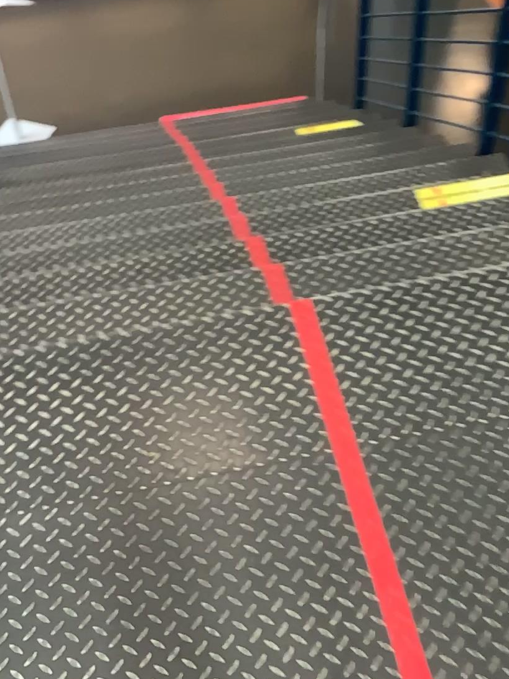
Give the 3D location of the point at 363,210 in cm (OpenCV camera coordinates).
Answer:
(33, -39, 298)

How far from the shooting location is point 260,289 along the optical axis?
94.1 inches

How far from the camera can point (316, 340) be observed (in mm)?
2047

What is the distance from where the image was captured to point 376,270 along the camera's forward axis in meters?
2.39

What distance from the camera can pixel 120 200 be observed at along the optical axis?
3.69m

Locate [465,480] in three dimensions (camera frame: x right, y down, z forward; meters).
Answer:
(0.39, 0.26, 1.84)

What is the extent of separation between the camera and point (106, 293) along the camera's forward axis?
2.54m

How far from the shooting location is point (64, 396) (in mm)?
2031

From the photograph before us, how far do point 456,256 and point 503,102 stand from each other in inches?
52.4

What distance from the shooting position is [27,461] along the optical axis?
1.90 metres

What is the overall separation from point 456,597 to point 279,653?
1.02 feet

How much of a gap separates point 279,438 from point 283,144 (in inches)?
110

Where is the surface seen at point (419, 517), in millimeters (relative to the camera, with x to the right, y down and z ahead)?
(294, 317, 1799)

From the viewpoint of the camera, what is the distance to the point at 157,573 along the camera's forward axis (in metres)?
1.74

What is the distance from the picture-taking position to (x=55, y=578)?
5.72 feet
